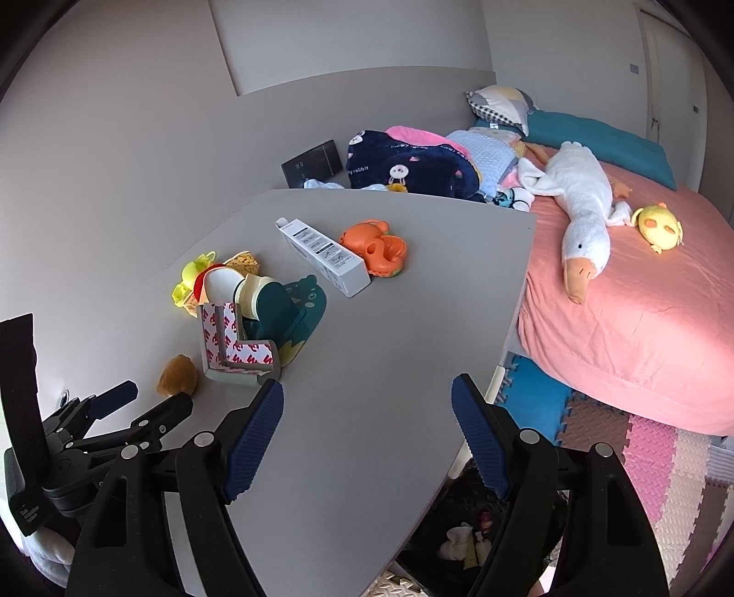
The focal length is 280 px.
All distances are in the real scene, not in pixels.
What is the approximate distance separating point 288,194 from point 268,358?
1.269 ft

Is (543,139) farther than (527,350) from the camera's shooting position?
Yes

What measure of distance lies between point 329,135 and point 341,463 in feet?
2.262

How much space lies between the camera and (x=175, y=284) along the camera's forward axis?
346 mm

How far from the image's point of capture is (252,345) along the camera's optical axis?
0.191m

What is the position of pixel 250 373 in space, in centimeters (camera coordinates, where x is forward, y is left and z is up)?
(17.4, 7.9, -4.3)

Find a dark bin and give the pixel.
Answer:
(436, 515)

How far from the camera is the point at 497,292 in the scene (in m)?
0.214

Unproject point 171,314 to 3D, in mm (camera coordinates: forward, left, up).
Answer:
(294, 248, -7)

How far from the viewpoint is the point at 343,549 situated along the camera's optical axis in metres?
0.111

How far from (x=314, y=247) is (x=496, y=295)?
17.1 centimetres

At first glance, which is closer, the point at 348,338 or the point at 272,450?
the point at 272,450

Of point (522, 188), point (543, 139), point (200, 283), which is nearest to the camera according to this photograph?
point (200, 283)

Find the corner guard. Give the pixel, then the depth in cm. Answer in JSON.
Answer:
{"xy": [239, 354], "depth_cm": 19.6}

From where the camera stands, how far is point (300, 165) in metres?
0.558

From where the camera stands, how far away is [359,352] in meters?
0.202

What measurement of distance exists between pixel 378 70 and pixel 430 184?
1.728 ft

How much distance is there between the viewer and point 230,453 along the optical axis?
0.067 m

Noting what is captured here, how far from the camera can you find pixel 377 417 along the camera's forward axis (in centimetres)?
16.5

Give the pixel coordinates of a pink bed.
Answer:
(642,322)
